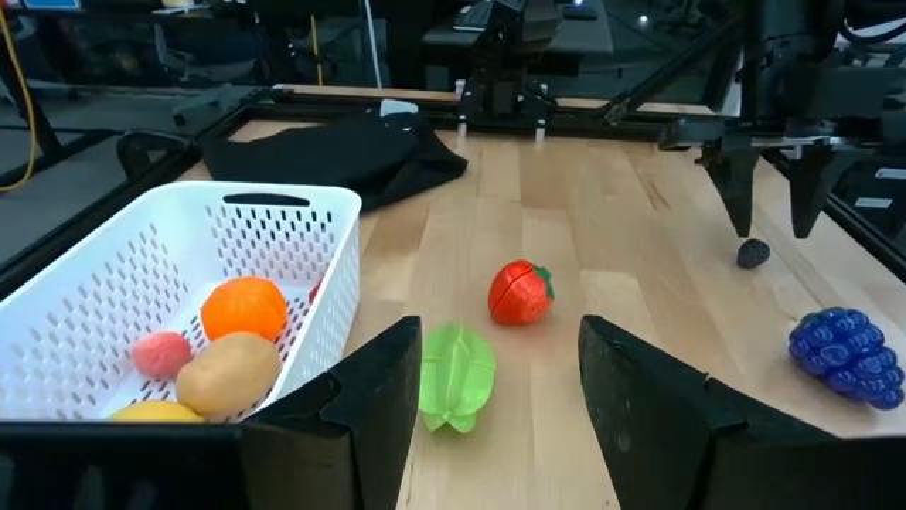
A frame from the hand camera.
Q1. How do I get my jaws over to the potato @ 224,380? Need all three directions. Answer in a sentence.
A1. The move is 13.4cm to the left, 8.7cm down and 10.7cm forward.

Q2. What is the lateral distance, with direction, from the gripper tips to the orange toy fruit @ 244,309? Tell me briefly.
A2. From here, 14.5cm to the left.

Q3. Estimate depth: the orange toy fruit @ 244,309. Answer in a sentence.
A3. It's roughly 28.8cm from the lens.

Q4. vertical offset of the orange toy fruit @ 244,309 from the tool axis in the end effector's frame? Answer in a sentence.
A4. In the gripper's frame, the vertical correction needed to align with the orange toy fruit @ 244,309 is 7.3cm down.

